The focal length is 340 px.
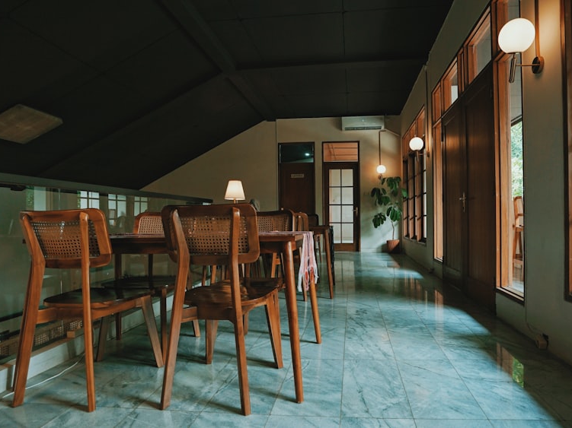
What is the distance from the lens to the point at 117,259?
2.39m

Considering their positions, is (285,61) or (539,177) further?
(285,61)

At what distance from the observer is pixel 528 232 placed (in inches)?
81.7

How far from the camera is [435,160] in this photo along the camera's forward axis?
450 cm

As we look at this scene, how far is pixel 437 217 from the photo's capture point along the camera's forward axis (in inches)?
176

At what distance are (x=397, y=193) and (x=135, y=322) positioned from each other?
6218 millimetres

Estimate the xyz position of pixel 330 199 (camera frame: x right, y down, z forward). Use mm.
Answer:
(1086, -346, 8156)

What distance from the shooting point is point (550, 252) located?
1.80 metres

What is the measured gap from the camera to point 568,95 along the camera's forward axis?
63.3 inches

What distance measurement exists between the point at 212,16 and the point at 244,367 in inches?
165

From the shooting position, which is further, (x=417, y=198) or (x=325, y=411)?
(x=417, y=198)

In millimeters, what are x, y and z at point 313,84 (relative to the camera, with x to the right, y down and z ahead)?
(521, -2337, 6203)

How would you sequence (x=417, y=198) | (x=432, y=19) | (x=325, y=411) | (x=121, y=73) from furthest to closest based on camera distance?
1. (x=417, y=198)
2. (x=121, y=73)
3. (x=432, y=19)
4. (x=325, y=411)

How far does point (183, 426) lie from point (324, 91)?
6.16m

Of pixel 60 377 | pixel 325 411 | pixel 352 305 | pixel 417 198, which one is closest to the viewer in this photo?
pixel 325 411

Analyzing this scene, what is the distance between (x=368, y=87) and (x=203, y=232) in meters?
5.62

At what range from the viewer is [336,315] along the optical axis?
2.78m

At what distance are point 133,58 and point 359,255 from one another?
16.8ft

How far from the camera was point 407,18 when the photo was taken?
4.05 meters

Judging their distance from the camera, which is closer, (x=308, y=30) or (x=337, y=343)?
(x=337, y=343)

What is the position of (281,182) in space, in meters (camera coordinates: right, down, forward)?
(-0.07, -0.76, 8.28)

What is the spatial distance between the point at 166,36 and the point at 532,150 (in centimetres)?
435

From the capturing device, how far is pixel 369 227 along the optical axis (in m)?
7.89
